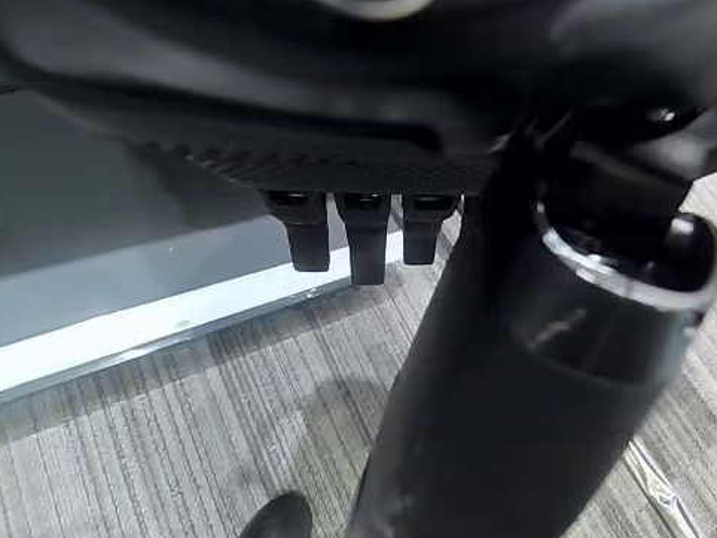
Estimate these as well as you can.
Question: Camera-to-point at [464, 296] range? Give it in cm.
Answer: 7.0

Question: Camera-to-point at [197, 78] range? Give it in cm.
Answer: 5.8

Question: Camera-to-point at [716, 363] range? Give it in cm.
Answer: 67.5

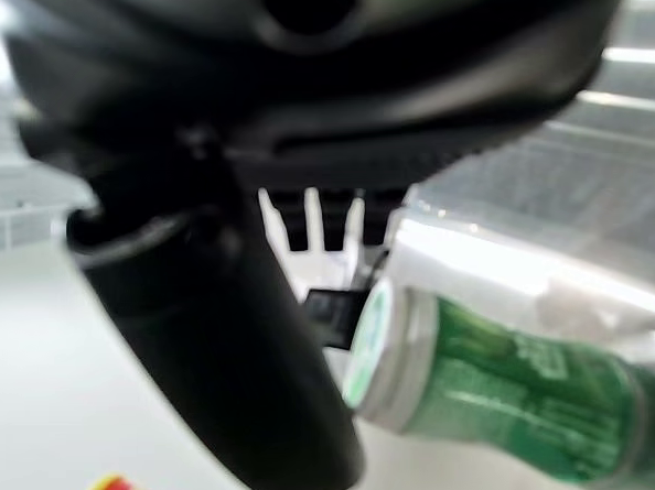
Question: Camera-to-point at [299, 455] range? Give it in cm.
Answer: 8.9

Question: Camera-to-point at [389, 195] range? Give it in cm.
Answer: 11.6

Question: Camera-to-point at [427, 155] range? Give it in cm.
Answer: 6.3

